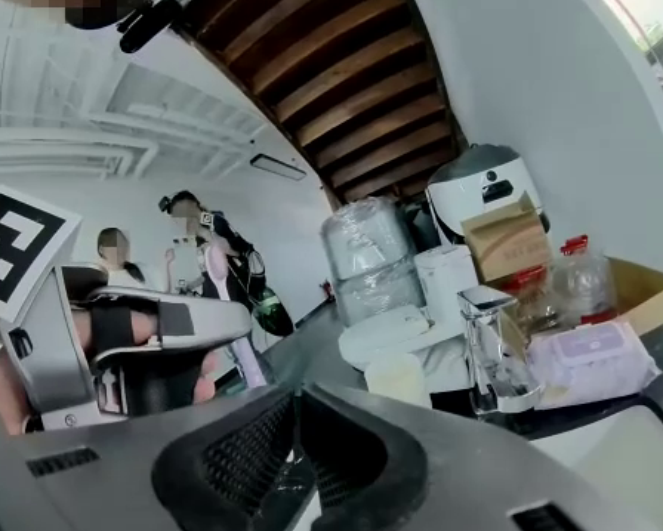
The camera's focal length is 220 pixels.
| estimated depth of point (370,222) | 1.3 m. |
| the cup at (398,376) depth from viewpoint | 0.3 m. |
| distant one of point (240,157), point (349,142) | Point (240,157). |
